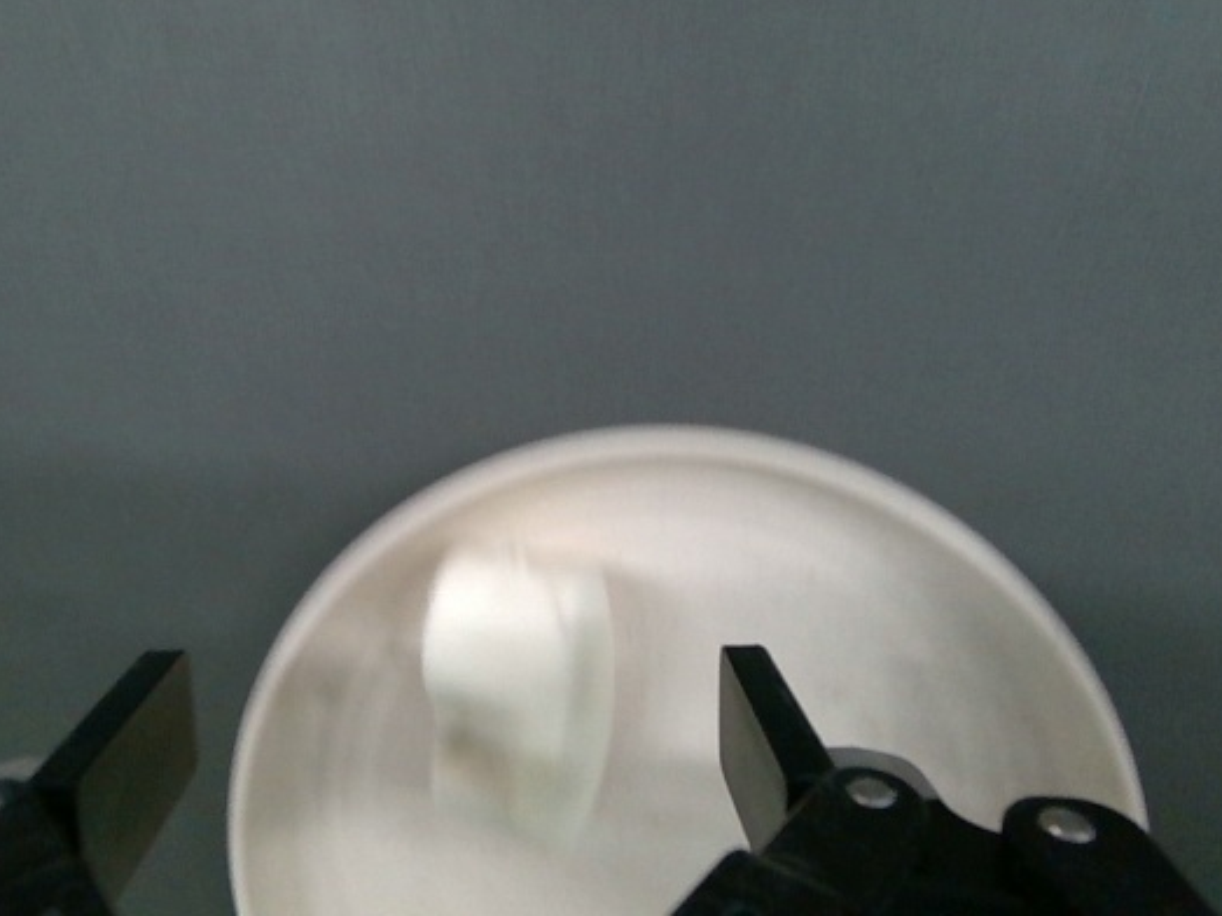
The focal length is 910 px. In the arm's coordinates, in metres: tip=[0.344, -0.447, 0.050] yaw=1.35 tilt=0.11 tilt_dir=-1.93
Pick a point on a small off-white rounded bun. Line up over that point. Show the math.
Small off-white rounded bun: pixel (515, 676)
Spot straight below the gripper: (492, 621)
Error right in the image ≈ 0.005 m
Error up in the image ≈ -0.012 m
Image right, in the arm's axes = (cos(yaw), sin(yaw)) = (cos(1.35), sin(1.35)) = (0.219, 0.976)
Image up, in the arm's axes = (-sin(yaw), cos(yaw)) = (-0.976, 0.219)
Move = error right · image right + error up · image up = 0.005 · (0.219, 0.976) + (-0.012) · (-0.976, 0.219) = (0.013, 0.002) m
Target = tip + move = (0.344, -0.447) + (0.013, 0.002) = (0.357, -0.445) m
Length of the move = √(0.013² + 0.002²) = 0.013 m
Already lined up (within 0.02 m)? 0.013 < 0.02, so yes
